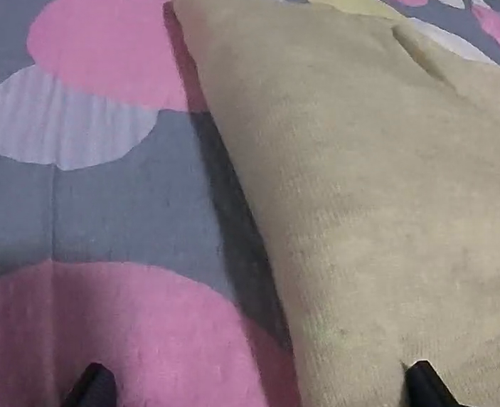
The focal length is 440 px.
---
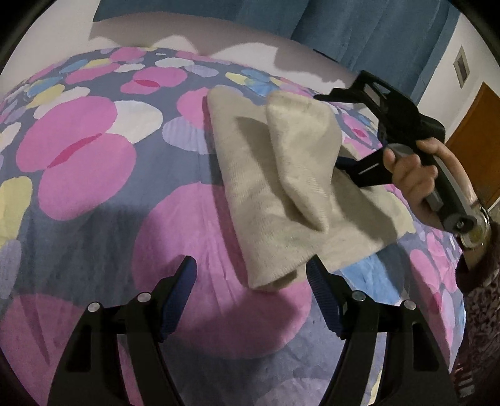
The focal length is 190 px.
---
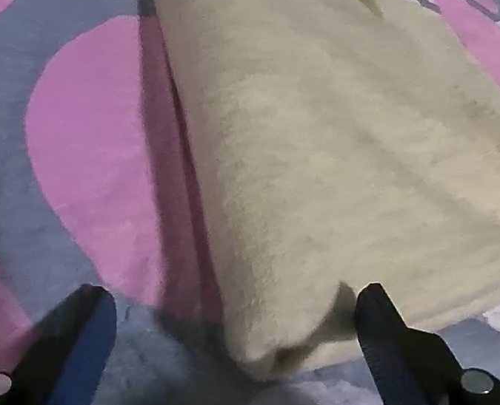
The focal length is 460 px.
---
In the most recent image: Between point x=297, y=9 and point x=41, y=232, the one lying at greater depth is point x=297, y=9.
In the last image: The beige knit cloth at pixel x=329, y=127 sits 0.138 meters from the camera.
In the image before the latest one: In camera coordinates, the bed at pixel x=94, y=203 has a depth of 0.108 meters.
